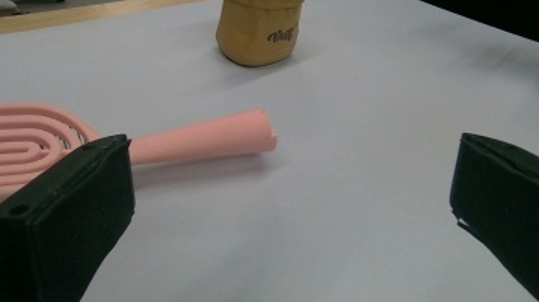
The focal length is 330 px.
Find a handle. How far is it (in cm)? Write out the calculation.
Location: (236, 135)
Opposite edges: (199, 122), (205, 157)
Span in the image = √((205 - 199)² + (157 - 122)²) = 36 px
True span ≈ 2.2 cm
Distance from the camera = focal length × true span / span in the image = 330 × 2.2 / 36 = 20.2 cm
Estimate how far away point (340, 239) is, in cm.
18.8
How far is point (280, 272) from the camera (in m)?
0.168
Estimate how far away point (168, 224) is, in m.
0.181
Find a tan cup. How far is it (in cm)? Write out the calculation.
Location: (257, 29)
Opposite edges: (221, 10), (297, 24)
Span in the image = √((297 - 221)² + (24 - 10)²) = 77 px
True span ≈ 7.5 cm
Distance from the camera = focal length × true span / span in the image = 330 × 7.5 / 77 = 32.1 cm
